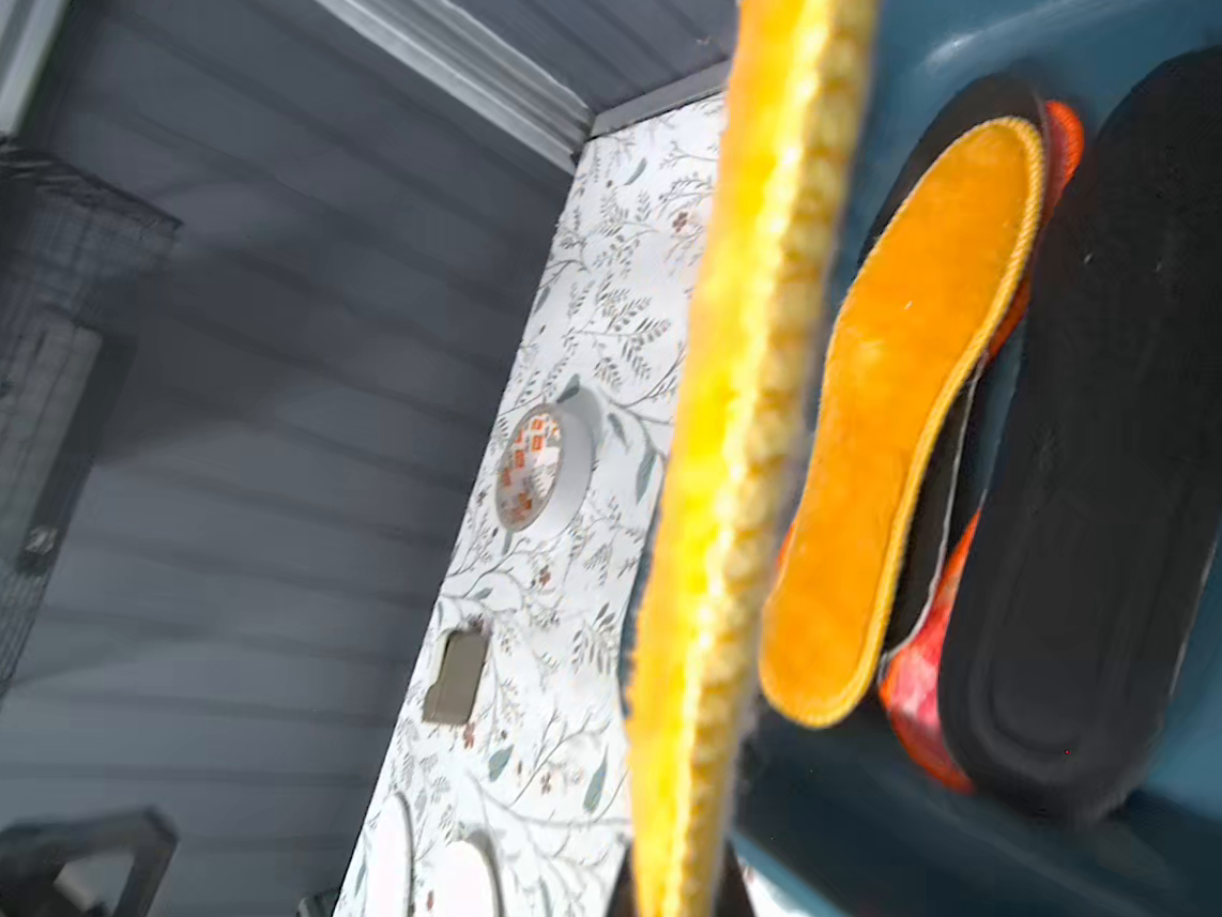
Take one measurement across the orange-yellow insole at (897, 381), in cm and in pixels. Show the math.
Physical size ≈ 23.3 cm
Opposite edges: (778, 708), (994, 120)
Apparent size = √((994 - 778)² + (708 - 120)²) = 626 px
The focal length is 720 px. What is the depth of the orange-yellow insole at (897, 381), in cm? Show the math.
Depth = focal length × physical size / apparent size = 720 × 23.3 / 626 = 26.8 cm
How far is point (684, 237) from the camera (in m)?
0.49
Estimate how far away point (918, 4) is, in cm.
32.0
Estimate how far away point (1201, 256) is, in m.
0.22
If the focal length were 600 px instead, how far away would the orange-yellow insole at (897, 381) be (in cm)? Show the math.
Depth = focal length × physical size / apparent size = 600 × 23.3 / 626 = 22.3 cm
